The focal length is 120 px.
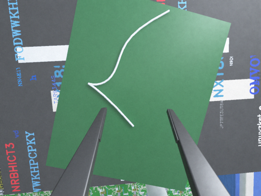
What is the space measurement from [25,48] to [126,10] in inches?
7.71

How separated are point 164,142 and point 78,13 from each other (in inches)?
11.54

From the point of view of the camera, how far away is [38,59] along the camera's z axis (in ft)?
0.71

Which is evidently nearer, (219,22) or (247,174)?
(219,22)

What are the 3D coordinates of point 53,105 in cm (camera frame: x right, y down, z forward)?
(-14.6, 1.4, 22.5)

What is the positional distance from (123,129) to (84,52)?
0.16m

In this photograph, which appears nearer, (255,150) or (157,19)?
(157,19)

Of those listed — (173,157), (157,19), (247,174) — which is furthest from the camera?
(247,174)

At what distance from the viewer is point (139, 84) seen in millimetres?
228

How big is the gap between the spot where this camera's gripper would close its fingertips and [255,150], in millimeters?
293

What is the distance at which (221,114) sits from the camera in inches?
9.46

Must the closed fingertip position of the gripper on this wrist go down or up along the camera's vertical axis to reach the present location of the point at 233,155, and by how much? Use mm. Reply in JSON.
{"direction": "down", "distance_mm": 107}

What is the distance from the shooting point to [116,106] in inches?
9.04

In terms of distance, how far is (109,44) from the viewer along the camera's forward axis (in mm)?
220

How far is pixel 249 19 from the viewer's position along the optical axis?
0.748ft

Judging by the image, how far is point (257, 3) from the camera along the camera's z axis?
22.6 cm

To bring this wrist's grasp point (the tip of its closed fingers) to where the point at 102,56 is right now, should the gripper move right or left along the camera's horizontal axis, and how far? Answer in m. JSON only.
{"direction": "left", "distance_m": 0.060}

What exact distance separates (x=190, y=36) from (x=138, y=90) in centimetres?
14.2

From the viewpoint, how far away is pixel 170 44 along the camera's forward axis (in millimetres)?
225

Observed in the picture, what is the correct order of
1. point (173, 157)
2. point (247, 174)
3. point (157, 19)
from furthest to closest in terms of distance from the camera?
point (247, 174), point (173, 157), point (157, 19)

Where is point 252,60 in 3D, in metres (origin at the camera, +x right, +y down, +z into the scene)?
(0.241, -0.075, 0.234)

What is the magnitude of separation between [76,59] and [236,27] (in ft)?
1.02

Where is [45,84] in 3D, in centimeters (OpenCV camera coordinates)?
(-15.8, -2.6, 22.1)

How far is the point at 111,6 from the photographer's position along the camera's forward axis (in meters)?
0.21

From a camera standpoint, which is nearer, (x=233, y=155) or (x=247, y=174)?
(x=233, y=155)

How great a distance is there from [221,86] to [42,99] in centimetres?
34.9

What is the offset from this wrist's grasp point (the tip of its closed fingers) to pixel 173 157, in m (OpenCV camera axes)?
(0.080, 0.107, 0.099)
